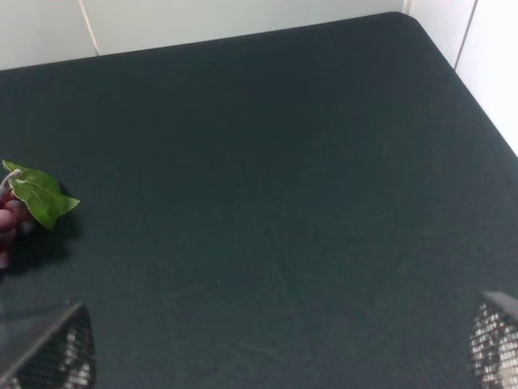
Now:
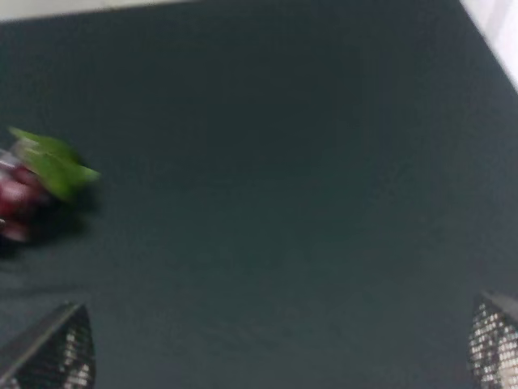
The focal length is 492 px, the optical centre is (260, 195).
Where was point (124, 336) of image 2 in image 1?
[105, 355]
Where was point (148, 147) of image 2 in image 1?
[129, 176]
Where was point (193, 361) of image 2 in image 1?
[175, 376]
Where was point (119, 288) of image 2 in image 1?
[101, 309]
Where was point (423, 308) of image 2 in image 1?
[401, 313]
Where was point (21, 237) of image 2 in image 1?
[2, 263]
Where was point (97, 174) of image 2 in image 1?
[80, 203]
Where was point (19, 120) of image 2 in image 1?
[4, 156]
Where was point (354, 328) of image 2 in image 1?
[334, 336]
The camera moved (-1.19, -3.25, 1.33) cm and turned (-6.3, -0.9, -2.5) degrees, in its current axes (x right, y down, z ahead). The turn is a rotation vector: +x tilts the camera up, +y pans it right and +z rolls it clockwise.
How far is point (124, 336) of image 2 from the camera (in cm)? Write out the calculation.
Match in image 1: (105, 355)
Lens distortion: small
Without the rotation = (105, 355) rotated by (6.3, 0.9, 2.5) degrees = (112, 290)
Shift in y = 290 - 336 = -46 px
Pixels from centre = 290 - 195 = 95 px
Depth = (focal length · move down - pixels from centre · move ahead) / shift = (492 · (-3.25) - 95 · 1.33) / (-46) = (-1599 - 126.35) / (-46) = -1725.35 / (-46) = 37.5 cm
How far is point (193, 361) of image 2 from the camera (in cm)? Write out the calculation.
Match in image 1: (175, 376)
Lens distortion: small
Without the rotation = (175, 376) rotated by (6.3, 0.9, 2.5) degrees = (179, 313)
Shift in y = 313 - 361 = -48 px
Pixels from centre = 313 - 195 = 118 px
Depth = (focal length · move down - pixels from centre · move ahead) / shift = (492 · (-3.25) - 118 · 1.33) / (-48) = (-1599 - 156.94) / (-48) = -1755.94 / (-48) = 36.6 cm
